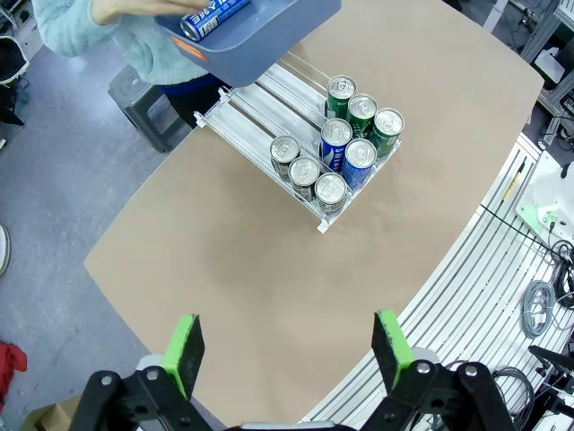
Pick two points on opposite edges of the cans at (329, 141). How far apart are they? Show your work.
Actual span: about 4.1 cm
Opposite edges: (321, 139), (344, 147)
Span in pixels = sqrt((344 - 321)^2 + (147 - 139)^2) = 24 px
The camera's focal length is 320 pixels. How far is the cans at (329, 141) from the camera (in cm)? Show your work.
Distance = focal length * actual span / span in pixels = 320 * 4.1 / 24 = 54.7 cm
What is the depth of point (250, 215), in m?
0.650
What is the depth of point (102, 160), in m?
1.698
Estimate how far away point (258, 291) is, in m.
0.620
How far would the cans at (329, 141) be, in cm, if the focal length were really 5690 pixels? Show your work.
Distance = focal length * actual span / span in pixels = 5690 * 4.1 / 24 = 972.0 cm
